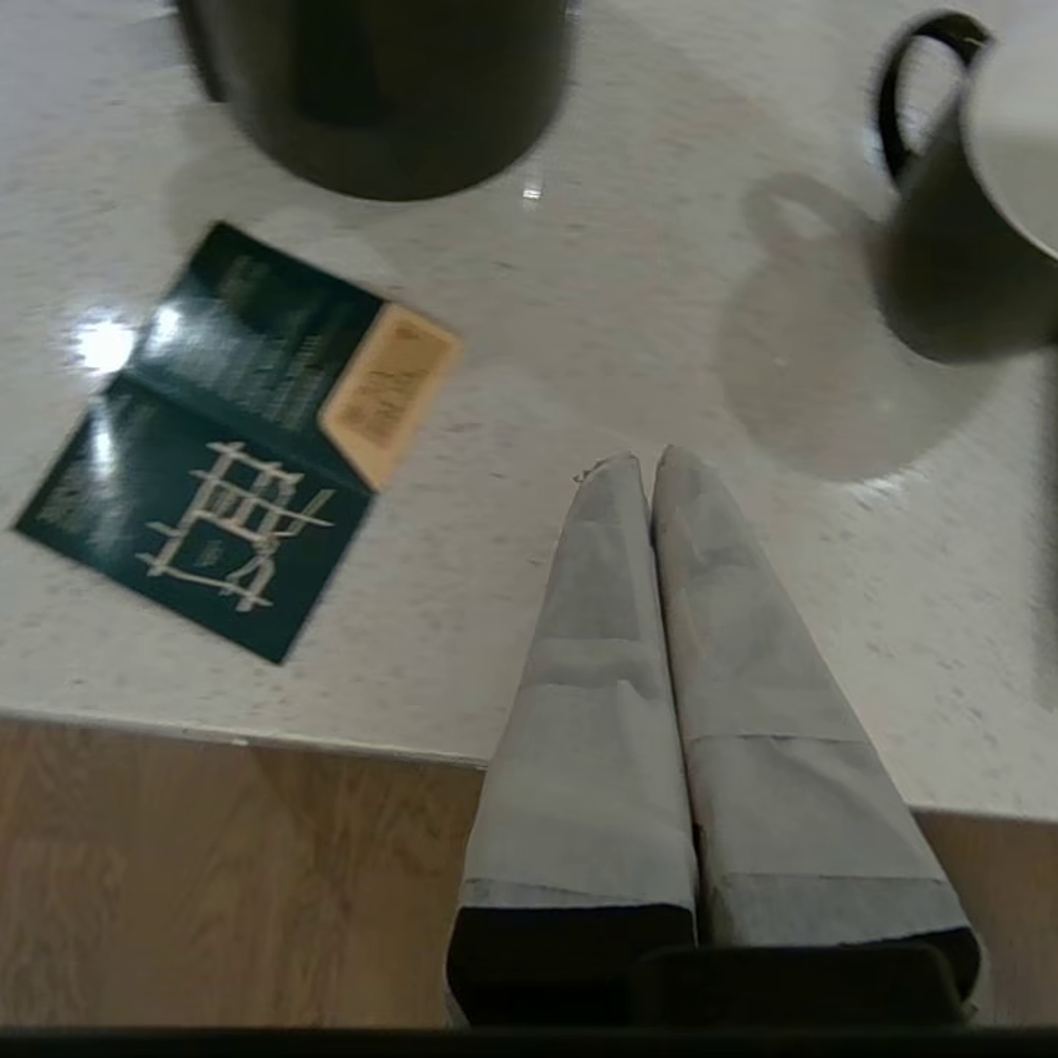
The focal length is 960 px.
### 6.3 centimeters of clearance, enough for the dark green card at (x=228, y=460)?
no

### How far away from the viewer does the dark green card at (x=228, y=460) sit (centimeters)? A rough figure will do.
Close to 32 centimeters.

